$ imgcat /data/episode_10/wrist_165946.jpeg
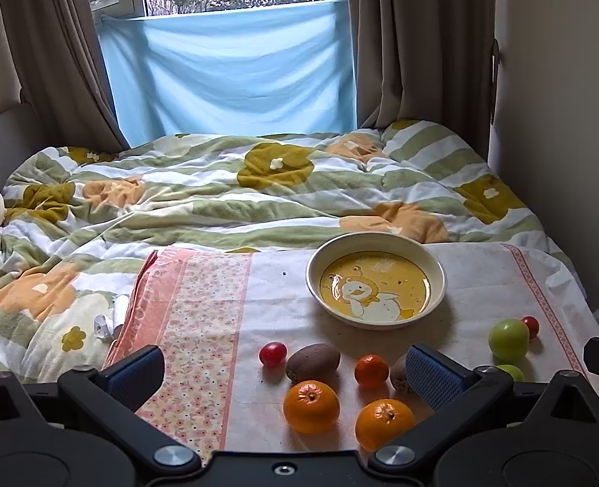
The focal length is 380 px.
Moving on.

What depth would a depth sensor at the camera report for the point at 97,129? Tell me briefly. About 1.523 m.
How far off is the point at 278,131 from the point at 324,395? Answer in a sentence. That's roughly 1.527 m.
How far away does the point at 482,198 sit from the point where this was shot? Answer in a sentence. That's 1.048 m.
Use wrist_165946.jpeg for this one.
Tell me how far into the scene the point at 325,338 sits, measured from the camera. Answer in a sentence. I'd estimate 0.471 m.
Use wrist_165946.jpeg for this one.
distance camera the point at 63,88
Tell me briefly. 1.363 m or so.
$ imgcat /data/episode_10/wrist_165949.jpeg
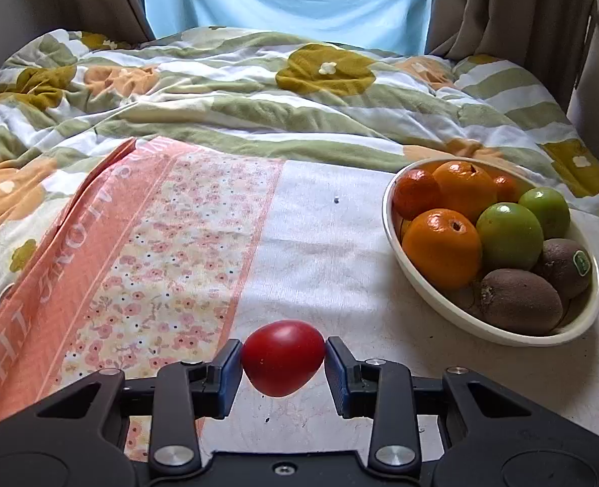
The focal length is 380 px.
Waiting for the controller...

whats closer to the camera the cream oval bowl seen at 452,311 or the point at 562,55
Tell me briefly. The cream oval bowl seen at 452,311, I think.
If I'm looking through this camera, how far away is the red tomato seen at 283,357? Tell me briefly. Approximately 0.128 m.
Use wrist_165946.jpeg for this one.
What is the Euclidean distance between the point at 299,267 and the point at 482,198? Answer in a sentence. It's about 0.744 m.
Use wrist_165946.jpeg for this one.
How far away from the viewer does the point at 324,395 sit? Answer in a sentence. It's about 0.357 m away.
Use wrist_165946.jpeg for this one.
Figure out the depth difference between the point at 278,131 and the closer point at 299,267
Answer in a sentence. It's 1.126 m farther away.
